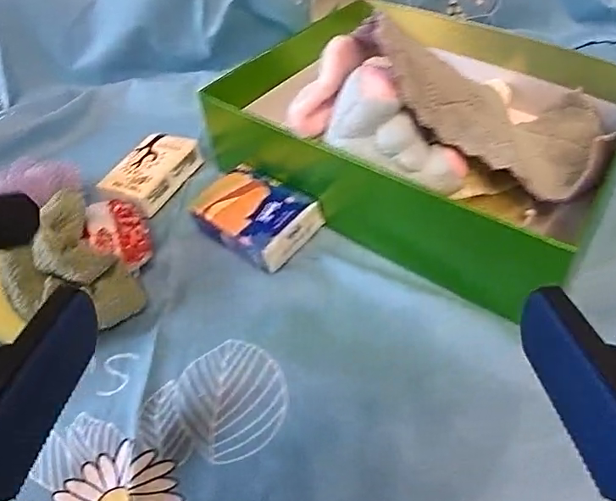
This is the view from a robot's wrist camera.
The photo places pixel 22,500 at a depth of 22.8cm.
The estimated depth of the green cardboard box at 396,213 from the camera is 28.1cm.
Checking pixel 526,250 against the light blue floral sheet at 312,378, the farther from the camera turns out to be the light blue floral sheet at 312,378.
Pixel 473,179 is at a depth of 29.8cm.
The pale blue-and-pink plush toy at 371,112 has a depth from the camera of 27.0cm.
